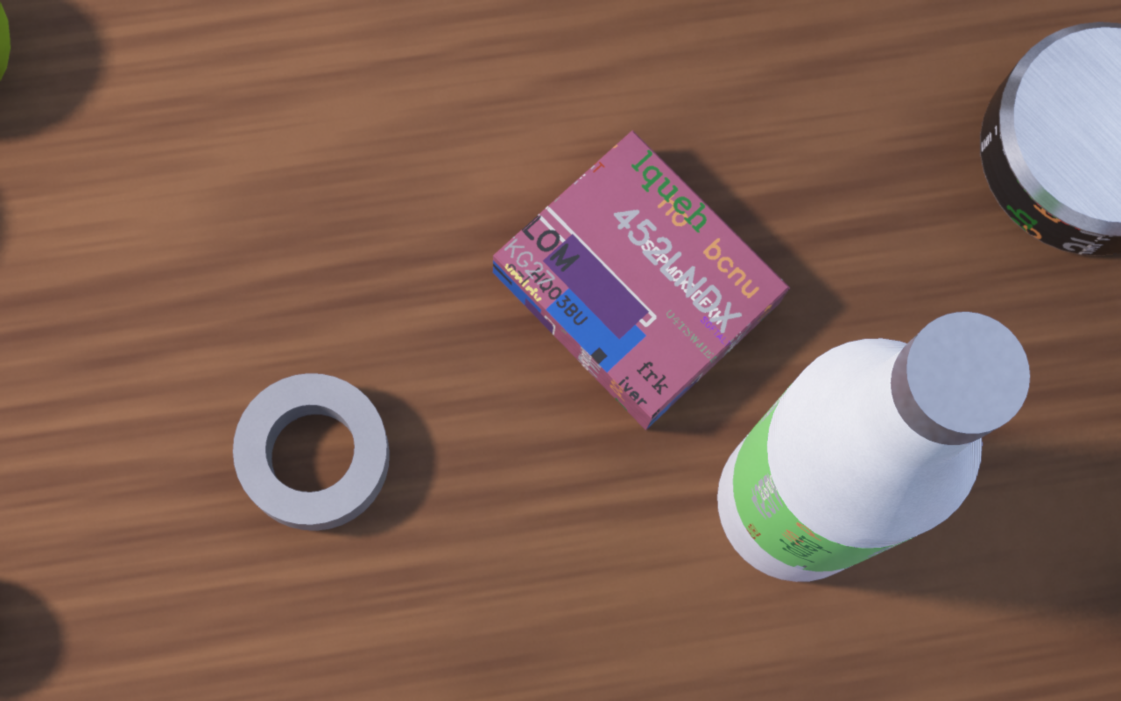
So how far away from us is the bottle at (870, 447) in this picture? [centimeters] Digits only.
46.0
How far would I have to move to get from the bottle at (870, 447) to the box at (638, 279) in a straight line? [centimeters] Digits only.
18.4
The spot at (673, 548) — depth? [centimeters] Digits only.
63.1
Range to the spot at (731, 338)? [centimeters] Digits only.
62.4
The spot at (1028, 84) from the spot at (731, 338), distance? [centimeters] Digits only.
14.9
